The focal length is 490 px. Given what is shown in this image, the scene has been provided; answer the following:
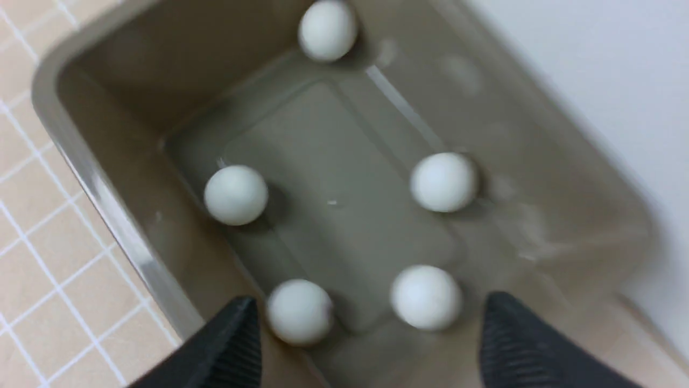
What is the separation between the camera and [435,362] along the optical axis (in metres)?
0.30

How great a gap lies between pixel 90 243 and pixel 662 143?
355 mm

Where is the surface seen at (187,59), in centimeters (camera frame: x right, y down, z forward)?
(-11.2, -9.6, 32.8)

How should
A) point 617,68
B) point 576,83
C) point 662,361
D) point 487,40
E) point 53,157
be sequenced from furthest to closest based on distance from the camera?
point 53,157 → point 662,361 → point 487,40 → point 576,83 → point 617,68

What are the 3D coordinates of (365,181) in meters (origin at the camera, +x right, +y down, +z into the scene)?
(0.008, -0.016, 0.358)

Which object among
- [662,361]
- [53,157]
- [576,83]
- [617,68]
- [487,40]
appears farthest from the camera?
[53,157]

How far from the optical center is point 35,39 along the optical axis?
392 millimetres

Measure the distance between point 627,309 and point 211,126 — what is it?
12.81 inches

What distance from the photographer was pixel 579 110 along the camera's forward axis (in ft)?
0.86

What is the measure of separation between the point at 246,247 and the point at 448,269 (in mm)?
143

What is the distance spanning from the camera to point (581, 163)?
26.1cm

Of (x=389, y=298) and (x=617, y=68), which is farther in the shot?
(x=389, y=298)

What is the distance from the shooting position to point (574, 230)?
294 millimetres

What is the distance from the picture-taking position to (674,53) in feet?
0.63

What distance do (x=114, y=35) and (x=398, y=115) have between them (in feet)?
0.64

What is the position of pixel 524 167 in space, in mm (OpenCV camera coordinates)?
(103, -22, 299)

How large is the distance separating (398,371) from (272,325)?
0.296 feet

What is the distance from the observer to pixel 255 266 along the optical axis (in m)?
0.34

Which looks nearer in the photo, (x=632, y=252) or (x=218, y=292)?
(x=632, y=252)

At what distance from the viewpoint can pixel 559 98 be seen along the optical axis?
0.887 ft

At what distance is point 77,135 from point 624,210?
11.66 inches

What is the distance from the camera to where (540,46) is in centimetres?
25.6

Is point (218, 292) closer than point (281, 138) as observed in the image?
Yes
